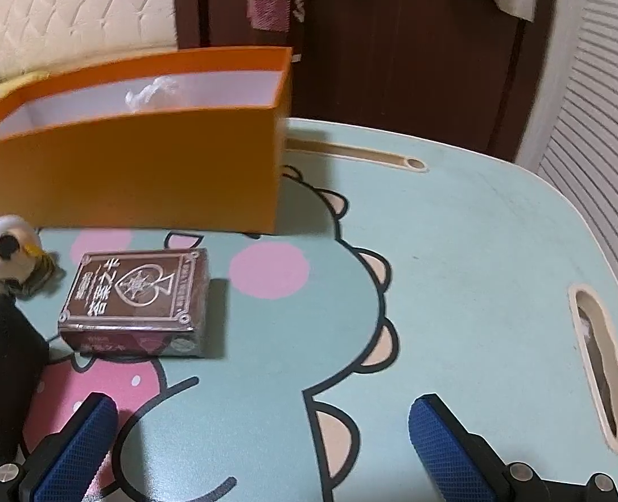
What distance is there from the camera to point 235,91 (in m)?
0.23

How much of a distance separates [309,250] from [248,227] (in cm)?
3.1

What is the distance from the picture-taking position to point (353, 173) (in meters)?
0.23

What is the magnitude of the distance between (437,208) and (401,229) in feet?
0.12

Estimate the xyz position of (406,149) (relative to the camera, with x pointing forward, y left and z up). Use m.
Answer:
(0.259, -0.077, 0.080)

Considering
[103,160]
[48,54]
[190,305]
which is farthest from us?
[48,54]

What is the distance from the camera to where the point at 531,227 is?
0.689ft

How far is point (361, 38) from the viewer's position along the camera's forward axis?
2.081 feet

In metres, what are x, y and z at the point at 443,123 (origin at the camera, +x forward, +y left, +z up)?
(0.727, -0.311, 0.297)

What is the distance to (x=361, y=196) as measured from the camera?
8.16 inches

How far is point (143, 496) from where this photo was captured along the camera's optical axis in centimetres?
8.0

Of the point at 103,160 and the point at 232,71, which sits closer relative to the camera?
the point at 103,160

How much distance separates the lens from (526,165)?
69.2 cm

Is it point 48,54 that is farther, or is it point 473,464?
point 48,54

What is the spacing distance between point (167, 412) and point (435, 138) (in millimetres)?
804

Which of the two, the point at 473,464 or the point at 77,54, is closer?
the point at 473,464

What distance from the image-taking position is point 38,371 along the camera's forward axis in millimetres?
102

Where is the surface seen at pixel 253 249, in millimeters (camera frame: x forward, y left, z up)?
(166, 26, 1)

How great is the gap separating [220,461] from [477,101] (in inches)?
32.23

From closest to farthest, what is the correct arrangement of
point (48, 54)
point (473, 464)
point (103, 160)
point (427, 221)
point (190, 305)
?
point (473, 464)
point (190, 305)
point (103, 160)
point (427, 221)
point (48, 54)

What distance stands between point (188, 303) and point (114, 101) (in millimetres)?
215

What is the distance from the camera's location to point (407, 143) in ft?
0.87

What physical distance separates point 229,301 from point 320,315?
0.126 feet
